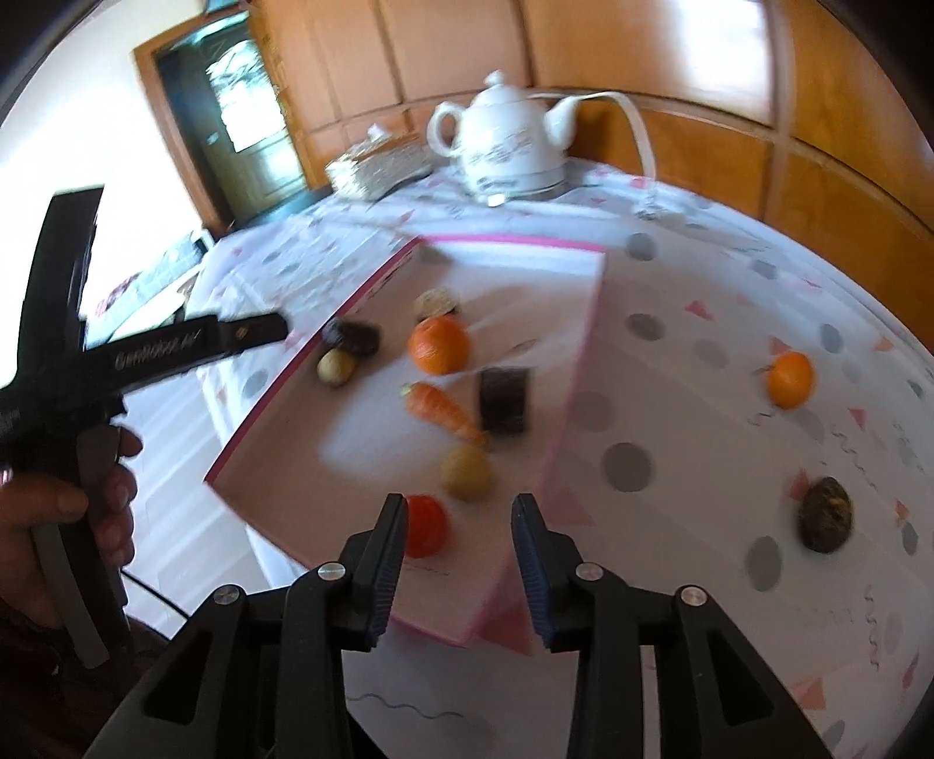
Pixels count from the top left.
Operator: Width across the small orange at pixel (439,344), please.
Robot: About 3.9 cm, judging by the image.
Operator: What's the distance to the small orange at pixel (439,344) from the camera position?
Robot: 21.6 cm.
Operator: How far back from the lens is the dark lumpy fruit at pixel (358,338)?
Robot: It's about 24.4 cm away.
